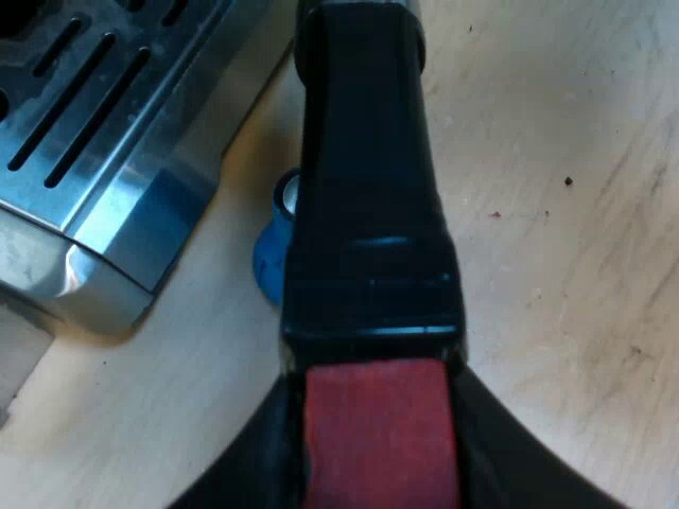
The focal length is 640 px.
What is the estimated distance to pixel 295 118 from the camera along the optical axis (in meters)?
0.310

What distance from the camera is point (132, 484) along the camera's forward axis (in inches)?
9.93

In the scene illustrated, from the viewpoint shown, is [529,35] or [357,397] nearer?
[357,397]

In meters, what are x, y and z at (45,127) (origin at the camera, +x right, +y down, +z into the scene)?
(-0.112, -0.053, 0.241)

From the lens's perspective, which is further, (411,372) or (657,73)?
(657,73)

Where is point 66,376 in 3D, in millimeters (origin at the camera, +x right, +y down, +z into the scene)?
(-116, 44, 266)

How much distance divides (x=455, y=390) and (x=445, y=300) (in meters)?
0.018

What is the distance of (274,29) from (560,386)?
19.6 centimetres

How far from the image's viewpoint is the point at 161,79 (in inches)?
9.82

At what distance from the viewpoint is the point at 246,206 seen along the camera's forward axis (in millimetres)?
294

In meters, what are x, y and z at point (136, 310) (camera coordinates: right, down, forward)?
(-0.084, 0.016, 0.256)

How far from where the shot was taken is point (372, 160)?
0.340 ft

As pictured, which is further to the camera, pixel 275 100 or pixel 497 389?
pixel 275 100

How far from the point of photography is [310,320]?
0.088m

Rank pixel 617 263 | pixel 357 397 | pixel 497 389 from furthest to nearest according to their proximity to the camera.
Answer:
pixel 617 263 > pixel 497 389 > pixel 357 397

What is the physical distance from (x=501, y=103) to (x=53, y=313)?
22.1 cm

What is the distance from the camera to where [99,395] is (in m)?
0.264

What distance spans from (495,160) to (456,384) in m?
0.219

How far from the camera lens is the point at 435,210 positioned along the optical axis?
0.100m

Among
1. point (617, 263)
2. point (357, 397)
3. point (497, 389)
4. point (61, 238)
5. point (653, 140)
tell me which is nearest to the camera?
point (357, 397)

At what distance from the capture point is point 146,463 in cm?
25.5

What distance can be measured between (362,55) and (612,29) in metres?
0.267

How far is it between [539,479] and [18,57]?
25.4cm
